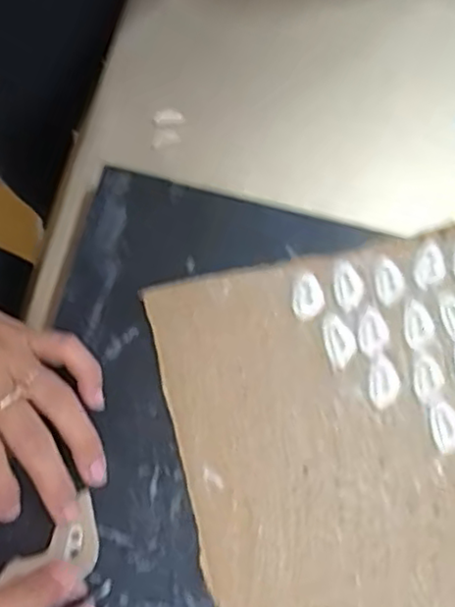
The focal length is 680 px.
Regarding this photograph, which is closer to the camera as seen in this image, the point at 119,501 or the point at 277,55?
the point at 119,501

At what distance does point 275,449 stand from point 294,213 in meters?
0.14

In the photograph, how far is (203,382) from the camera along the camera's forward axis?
1.178ft

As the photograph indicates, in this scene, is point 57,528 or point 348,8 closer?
point 57,528

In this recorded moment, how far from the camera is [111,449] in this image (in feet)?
1.14

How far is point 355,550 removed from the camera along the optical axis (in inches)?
13.39

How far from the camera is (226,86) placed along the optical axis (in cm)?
44.5

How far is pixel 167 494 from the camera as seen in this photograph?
1.121ft

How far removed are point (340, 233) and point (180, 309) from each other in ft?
0.34

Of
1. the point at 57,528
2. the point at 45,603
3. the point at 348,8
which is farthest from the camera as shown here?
the point at 348,8

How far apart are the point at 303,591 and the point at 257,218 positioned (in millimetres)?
197

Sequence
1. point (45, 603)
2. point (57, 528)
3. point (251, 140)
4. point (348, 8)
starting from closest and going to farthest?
point (45, 603) < point (57, 528) < point (251, 140) < point (348, 8)

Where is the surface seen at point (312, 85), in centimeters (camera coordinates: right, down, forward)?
(5.4, -14.2, 44.8)

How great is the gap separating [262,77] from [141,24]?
0.286ft

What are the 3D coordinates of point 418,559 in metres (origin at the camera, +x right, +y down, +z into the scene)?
(0.092, 0.124, 0.342)

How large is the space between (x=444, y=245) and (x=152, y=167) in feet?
0.57

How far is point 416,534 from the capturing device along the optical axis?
0.35 meters

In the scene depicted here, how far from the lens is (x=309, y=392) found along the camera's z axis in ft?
1.19

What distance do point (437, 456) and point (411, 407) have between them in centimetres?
2.7

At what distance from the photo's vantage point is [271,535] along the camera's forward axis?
339 millimetres

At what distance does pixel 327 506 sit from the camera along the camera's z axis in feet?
1.13

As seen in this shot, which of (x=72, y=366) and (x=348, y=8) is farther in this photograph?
(x=348, y=8)

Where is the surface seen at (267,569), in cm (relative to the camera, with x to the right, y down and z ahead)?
(1.9, 12.9, 33.4)
